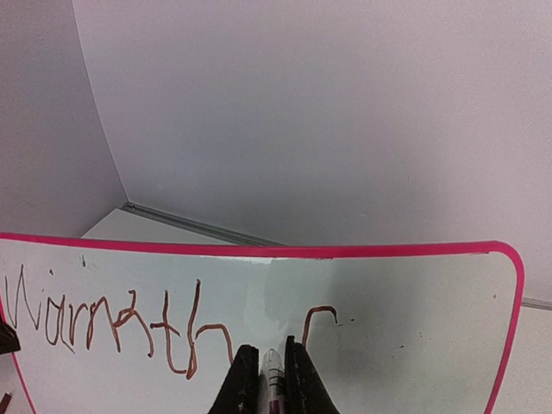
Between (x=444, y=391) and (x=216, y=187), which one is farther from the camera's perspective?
(x=216, y=187)

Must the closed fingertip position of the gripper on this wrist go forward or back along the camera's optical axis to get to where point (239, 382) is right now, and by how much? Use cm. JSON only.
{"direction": "back", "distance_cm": 2.5}

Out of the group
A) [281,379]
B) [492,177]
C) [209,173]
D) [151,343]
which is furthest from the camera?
[209,173]

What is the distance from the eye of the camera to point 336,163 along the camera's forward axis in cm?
43.8

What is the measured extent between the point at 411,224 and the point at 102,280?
0.426 metres

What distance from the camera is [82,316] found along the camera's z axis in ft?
0.579

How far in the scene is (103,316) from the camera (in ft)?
0.567

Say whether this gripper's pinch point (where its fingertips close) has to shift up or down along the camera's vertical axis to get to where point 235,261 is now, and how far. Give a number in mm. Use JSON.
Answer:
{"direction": "up", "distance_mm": 22}

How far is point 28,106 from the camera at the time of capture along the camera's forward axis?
45.8cm

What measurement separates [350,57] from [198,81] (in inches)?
9.96

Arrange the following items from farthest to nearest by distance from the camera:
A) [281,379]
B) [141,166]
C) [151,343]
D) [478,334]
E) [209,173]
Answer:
1. [141,166]
2. [209,173]
3. [151,343]
4. [478,334]
5. [281,379]

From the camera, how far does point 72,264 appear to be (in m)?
0.176

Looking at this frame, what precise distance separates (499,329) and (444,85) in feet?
0.960

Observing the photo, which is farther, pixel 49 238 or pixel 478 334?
pixel 49 238

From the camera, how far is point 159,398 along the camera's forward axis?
0.168 metres

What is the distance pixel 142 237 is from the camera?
613mm

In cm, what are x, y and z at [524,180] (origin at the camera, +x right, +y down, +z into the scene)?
(35.4, -3.7, 30.6)

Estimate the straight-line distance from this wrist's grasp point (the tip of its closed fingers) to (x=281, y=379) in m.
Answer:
0.016

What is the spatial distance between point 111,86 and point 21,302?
52.5cm

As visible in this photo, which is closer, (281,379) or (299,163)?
(281,379)

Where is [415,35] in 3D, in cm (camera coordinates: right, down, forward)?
(17.4, -20.6, 28.6)

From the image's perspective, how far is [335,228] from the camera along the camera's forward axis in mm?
509

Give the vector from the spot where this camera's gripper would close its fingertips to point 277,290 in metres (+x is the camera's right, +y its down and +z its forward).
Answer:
(0.002, -0.008, 0.059)

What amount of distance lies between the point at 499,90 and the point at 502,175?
0.119 m

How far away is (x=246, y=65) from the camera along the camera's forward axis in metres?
0.407

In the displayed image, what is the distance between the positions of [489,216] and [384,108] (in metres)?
0.227

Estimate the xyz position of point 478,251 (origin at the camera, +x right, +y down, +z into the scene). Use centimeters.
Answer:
(11.4, 2.4, 13.4)
